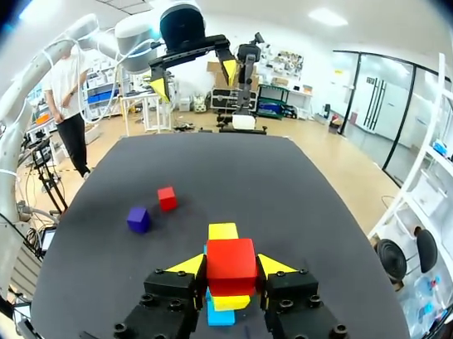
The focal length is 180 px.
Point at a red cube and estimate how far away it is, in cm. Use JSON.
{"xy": [167, 194], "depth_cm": 30.6}
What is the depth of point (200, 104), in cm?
335.2
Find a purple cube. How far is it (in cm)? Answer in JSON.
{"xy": [138, 221], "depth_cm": 24.9}
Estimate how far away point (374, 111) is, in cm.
253.2
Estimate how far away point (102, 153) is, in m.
1.895
